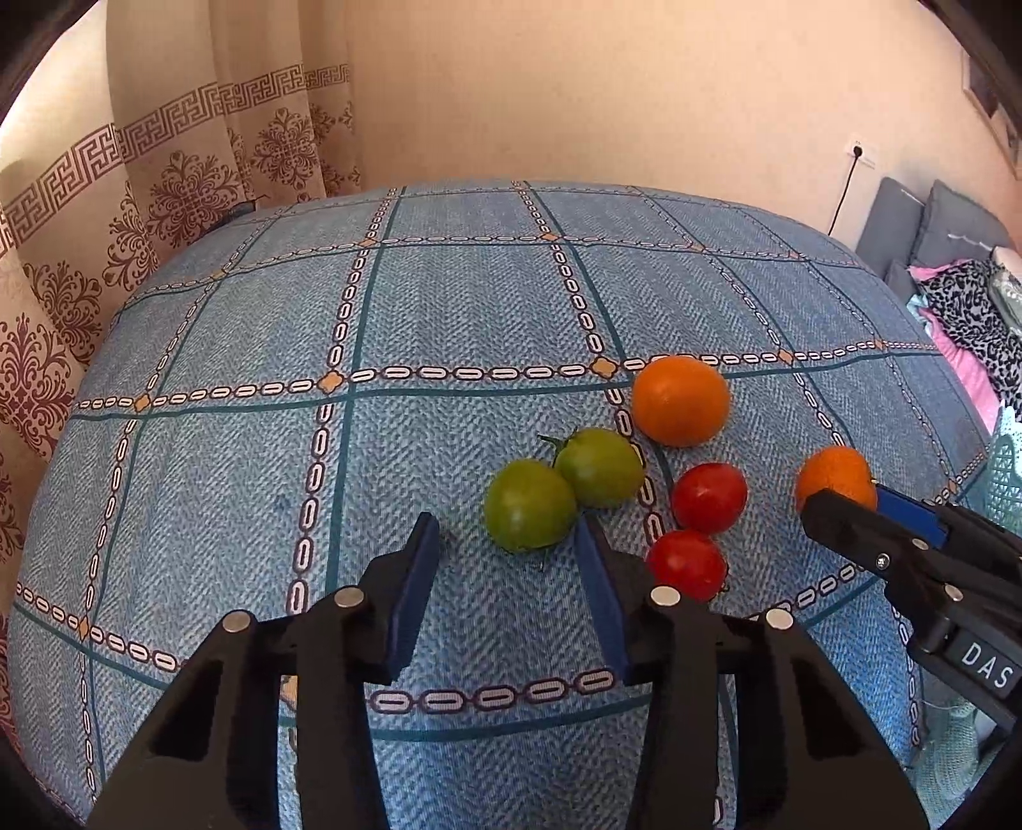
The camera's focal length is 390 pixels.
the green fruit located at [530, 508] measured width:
1 in.
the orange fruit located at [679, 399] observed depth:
5 in.
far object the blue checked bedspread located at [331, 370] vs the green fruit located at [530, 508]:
The blue checked bedspread.
